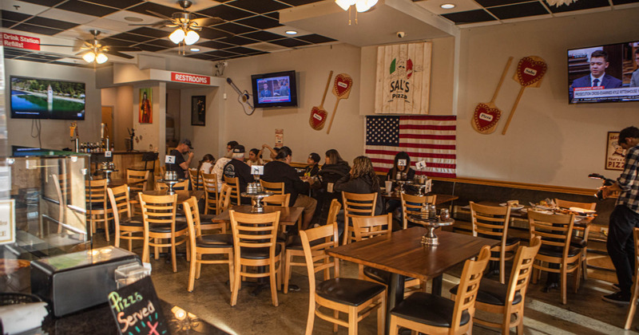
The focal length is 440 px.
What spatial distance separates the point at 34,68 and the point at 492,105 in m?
11.9

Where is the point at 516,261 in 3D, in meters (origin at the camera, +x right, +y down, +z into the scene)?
(1.32, 0.63, 2.96)

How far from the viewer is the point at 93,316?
1.39 meters

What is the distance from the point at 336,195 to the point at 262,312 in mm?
3219

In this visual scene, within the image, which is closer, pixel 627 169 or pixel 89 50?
pixel 627 169

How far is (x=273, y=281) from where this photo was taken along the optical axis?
4.20 metres

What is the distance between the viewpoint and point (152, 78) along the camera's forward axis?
967 centimetres

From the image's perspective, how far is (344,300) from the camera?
3.08 m

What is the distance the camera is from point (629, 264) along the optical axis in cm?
453

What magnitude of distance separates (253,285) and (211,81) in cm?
693

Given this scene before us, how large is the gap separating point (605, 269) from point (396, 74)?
4126 millimetres

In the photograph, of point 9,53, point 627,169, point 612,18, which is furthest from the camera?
point 9,53

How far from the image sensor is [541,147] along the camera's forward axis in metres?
6.48

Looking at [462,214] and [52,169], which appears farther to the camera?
[462,214]

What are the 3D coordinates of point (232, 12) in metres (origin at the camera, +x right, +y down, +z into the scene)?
(-1.31, -2.32, 6.58)

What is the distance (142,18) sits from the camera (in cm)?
708

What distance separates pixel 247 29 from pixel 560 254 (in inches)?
230

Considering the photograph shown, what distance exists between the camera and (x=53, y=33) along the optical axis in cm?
842

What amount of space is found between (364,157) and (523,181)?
260 centimetres

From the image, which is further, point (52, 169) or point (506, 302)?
point (506, 302)

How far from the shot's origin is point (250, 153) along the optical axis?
9.76 metres

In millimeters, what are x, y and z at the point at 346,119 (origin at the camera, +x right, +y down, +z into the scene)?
(523, -945, 8609)

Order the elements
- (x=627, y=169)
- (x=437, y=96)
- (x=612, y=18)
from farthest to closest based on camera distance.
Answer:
1. (x=437, y=96)
2. (x=612, y=18)
3. (x=627, y=169)
